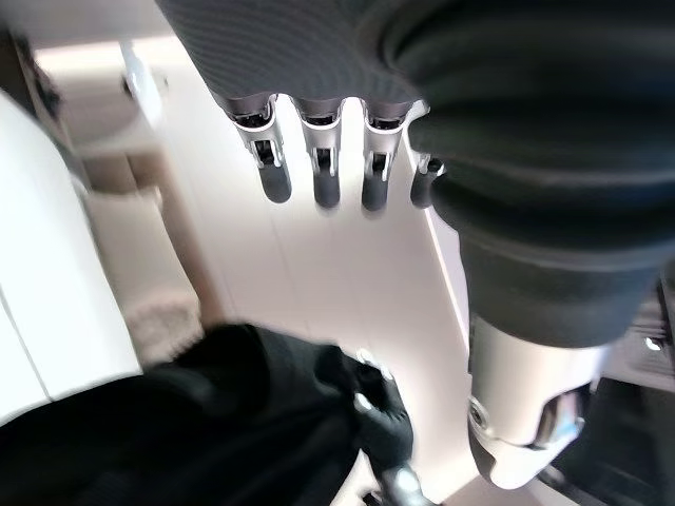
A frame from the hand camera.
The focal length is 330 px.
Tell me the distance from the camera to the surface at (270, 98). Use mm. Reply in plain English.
About 128 millimeters from the camera.

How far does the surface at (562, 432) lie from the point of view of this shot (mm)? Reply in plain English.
Close to 74 millimeters.

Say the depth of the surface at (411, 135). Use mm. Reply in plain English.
Estimated at 65 millimeters.

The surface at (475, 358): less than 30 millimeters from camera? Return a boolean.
false

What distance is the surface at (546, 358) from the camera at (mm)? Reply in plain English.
It's about 64 millimeters away.

